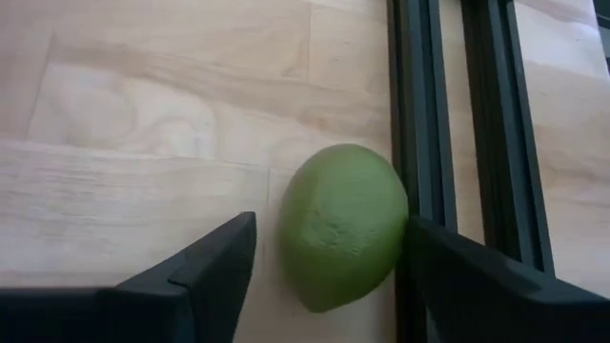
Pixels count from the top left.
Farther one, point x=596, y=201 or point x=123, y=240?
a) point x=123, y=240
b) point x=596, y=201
b
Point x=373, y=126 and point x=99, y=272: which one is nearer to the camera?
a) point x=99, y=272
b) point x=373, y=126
a
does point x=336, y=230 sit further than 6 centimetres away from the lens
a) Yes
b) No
a
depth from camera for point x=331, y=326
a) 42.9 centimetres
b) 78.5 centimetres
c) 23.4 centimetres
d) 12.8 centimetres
d
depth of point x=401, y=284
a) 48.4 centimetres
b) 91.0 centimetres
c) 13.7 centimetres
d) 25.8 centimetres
c
